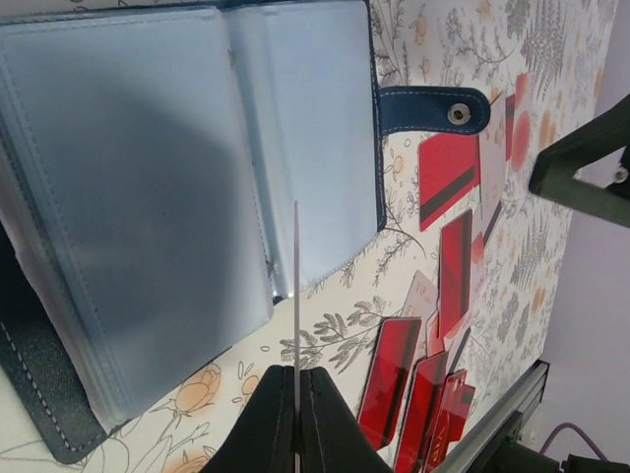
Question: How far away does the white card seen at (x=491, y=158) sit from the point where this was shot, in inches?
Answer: 13.2 in

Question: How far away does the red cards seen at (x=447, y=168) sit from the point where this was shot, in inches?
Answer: 10.8 in

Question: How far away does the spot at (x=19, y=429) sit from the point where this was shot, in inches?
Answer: 3.9 in

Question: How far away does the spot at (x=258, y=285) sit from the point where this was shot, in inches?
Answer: 5.4 in

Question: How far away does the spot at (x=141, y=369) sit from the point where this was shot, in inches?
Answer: 4.3 in

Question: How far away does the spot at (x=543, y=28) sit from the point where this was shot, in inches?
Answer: 15.0 in

